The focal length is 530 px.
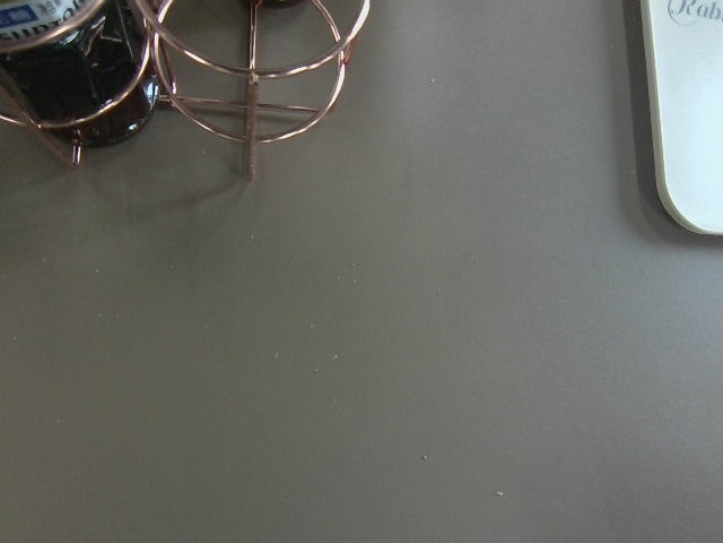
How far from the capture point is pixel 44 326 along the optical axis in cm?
26.3

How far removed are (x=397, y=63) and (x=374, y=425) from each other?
219 millimetres

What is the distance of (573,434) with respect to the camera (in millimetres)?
318

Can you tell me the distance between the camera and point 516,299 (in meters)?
0.32

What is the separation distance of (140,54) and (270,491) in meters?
0.22

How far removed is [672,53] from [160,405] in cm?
41.0

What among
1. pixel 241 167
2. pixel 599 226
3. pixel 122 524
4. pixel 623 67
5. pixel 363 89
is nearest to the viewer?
pixel 122 524

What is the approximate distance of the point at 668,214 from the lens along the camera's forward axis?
1.169 feet

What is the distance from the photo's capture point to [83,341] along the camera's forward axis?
0.873ft

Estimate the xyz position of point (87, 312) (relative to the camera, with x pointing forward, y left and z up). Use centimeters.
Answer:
(26.8, 14.0, -1.9)

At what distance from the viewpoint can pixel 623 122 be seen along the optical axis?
1.177ft

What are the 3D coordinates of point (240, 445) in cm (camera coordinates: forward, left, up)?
(27.5, 6.4, -8.9)

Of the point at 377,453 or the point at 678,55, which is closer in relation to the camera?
the point at 377,453

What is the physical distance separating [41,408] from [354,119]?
0.749 feet

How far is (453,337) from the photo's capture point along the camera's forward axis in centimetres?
31.0

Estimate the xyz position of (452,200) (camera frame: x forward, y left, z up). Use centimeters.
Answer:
(32.2, -5.5, 4.5)

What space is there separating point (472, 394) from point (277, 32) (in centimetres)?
24.3

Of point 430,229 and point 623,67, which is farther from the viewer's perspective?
point 623,67

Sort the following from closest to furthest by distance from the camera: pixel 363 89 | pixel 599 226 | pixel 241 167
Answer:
pixel 241 167 → pixel 363 89 → pixel 599 226

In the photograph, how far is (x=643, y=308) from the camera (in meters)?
0.34

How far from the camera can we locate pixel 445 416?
302 millimetres

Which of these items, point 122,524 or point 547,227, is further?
point 547,227

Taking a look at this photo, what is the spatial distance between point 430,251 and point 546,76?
5.85 inches
